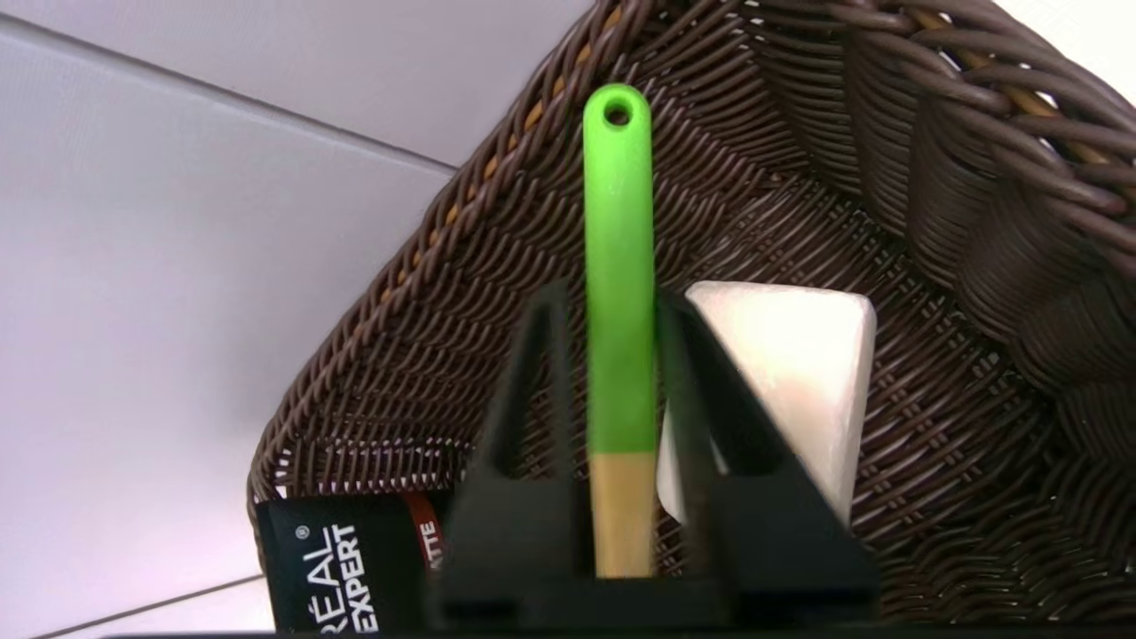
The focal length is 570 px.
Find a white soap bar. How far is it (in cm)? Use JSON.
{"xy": [798, 381], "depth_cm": 17.1}
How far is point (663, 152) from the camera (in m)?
0.188
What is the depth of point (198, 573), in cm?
38.2
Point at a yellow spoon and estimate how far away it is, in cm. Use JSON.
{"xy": [619, 265], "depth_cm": 12.2}
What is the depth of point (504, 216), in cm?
18.4
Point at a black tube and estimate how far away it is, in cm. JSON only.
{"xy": [346, 568], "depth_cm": 17.2}
